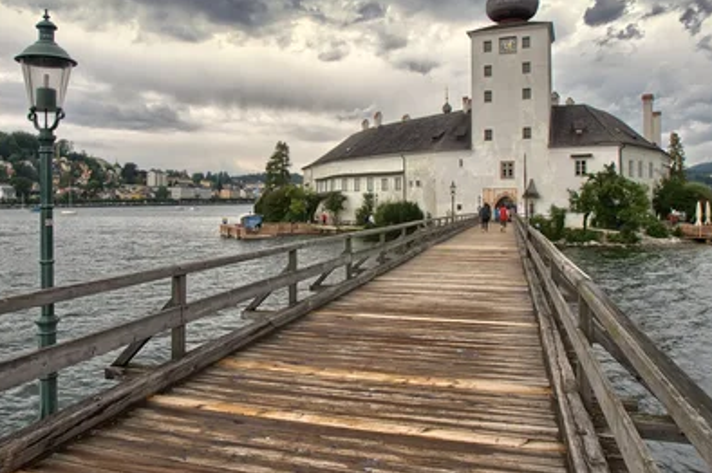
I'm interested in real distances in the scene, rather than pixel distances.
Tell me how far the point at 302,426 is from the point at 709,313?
24.5 meters

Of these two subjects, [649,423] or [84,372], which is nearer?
[649,423]

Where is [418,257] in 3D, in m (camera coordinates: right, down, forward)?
(2.02, 0.65, 18.58)

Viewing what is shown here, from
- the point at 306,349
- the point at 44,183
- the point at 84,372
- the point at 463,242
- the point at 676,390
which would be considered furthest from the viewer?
the point at 463,242

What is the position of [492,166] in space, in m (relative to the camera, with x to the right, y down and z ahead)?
(13.83, -7.14, 58.03)

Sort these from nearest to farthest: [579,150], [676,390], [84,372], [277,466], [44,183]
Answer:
[676,390] → [277,466] → [44,183] → [84,372] → [579,150]

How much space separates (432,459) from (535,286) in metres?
7.83

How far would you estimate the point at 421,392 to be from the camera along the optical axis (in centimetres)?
541

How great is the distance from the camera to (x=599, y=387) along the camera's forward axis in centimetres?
353

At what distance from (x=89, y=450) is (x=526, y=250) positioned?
16543mm

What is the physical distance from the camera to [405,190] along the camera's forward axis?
6483 cm

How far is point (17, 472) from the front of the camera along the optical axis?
362cm

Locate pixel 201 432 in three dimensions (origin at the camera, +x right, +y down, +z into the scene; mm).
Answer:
(-1170, 1478, 4288)

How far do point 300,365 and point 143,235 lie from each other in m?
73.9

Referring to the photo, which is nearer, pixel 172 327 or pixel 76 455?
pixel 76 455

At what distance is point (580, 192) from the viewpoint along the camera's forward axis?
2113 inches

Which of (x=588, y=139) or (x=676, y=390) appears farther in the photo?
(x=588, y=139)

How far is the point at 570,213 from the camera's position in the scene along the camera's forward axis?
55.0 metres

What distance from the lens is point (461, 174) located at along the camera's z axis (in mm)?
59761

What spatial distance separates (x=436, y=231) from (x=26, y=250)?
4250cm

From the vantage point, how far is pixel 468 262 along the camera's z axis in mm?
17121

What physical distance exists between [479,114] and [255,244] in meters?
27.7

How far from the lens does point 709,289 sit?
96.4 ft
